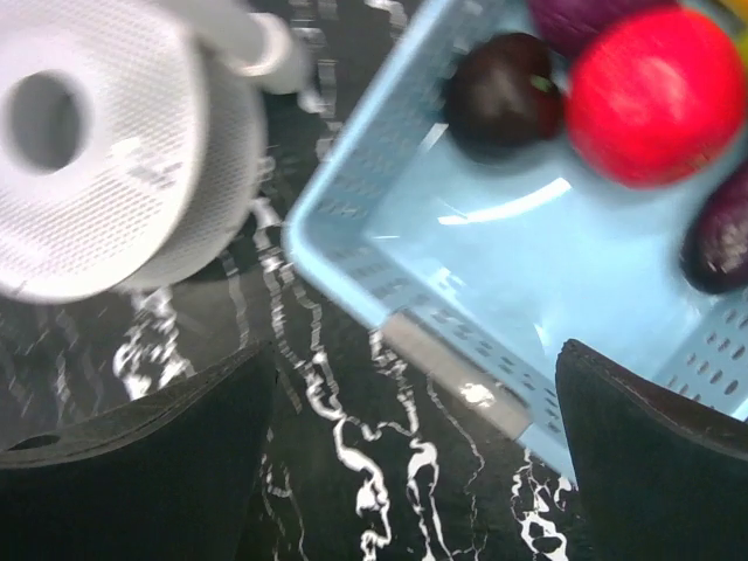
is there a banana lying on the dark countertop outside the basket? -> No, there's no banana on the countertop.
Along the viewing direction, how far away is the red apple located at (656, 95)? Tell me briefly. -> Estimated at 21.2cm.
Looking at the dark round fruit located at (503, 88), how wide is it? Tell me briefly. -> 5.2cm, roughly.
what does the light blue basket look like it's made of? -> Plastic, by the look of it
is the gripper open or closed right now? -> It's open, with a wide gap between the two fingers.
